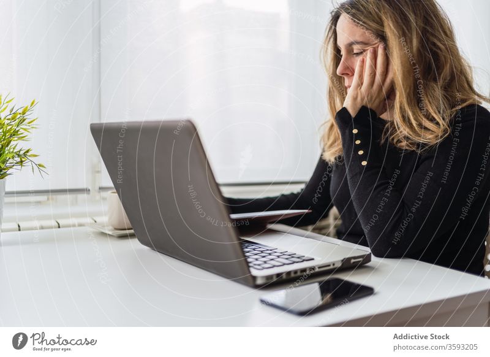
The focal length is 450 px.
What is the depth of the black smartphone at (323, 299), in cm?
51.8
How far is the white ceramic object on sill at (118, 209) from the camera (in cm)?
91.8
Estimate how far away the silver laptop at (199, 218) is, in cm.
60.8
